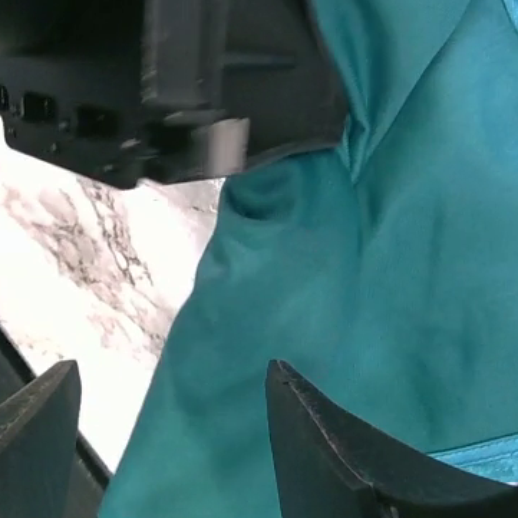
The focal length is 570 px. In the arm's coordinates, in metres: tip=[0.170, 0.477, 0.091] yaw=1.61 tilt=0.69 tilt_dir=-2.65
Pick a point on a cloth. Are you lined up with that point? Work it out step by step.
Cloth: at (444, 266)
Where the gripper would land, going straight down: (222, 325)
Gap right in the image ≈ 0.070 m
Gap up in the image ≈ 0.019 m
Image right, in the arm's axes = (cos(yaw), sin(yaw)) = (cos(1.61), sin(1.61)) = (-0.039, 0.999)
Image up, in the arm's axes = (-sin(yaw), cos(yaw)) = (-0.999, -0.039)
Move = gap right * image right + gap up * image up = 0.070 * (-0.039, 0.999) + 0.019 * (-0.999, -0.039) = (-0.022, 0.069) m
Target = tip + move = (0.170, 0.477) + (-0.022, 0.069) = (0.148, 0.546) m
Length of the move = sqrt((-0.022)^2 + 0.069^2) = 0.072 m
Lined up (within 0.02 m)? 0.072 >= 0.02, so no
